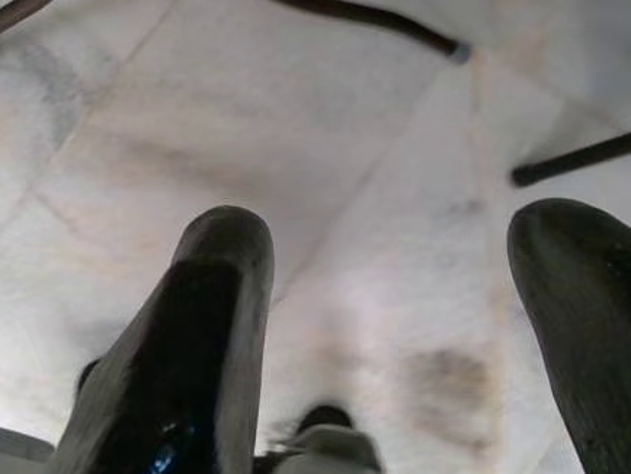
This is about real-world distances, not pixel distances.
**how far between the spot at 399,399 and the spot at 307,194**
24.4cm.

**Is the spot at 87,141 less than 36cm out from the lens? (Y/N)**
N.

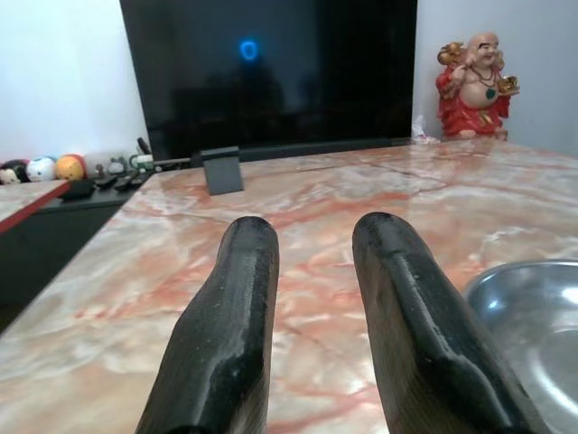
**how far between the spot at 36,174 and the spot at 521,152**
164.9cm.

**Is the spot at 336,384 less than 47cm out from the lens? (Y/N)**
Y.

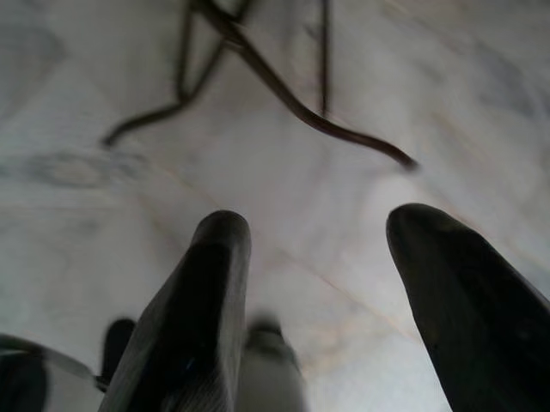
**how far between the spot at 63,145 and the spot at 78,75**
17.7cm.

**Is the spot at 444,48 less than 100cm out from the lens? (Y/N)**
Y.

